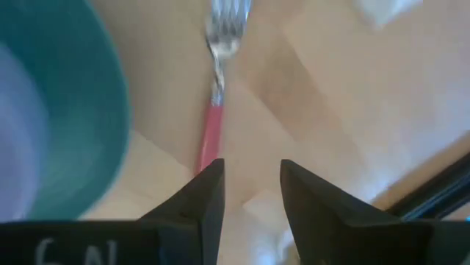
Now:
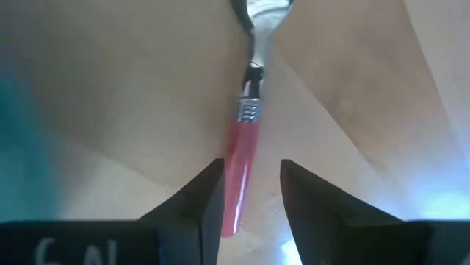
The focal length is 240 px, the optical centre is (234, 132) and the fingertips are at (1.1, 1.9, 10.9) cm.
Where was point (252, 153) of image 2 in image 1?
[218, 132]
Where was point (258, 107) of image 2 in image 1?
[222, 97]
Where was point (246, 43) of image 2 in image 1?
[212, 65]
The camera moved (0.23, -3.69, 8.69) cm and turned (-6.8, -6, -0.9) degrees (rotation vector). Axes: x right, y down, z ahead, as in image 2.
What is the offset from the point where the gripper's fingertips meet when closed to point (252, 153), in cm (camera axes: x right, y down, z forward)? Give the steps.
Match in image 1: (218, 132)
Lens distortion: small
Without the rotation = (218, 132) rotated by (6.8, 6, 0.9) degrees = (243, 103)
Shift in y = 103 - 153 = -50 px
Pixels from centre = 103 - 132 = -29 px
Depth = (focal length · move down - pixels from centre · move ahead) / shift = (240 · (-3.69) - (-29) · 8.69) / (-50) = (-885.6 - (-252.01)) / (-50) = -633.59 / (-50) = 12.7 cm
Right of the camera = (x - centre x) · depth / focal length = (252 - 234) · 12.7 / 240 = 1.0 cm
Down from the camera = (y - centre y) · depth / focal length = (153 - 132) · 12.7 / 240 = 1.1 cm
Offset = (right, down, depth) - fingertips = (1.0, 1.1, 12.7) - (1.1, 1.9, 10.9) = (-0.1, -0.8, 1.8) cm
Between the fingers? no
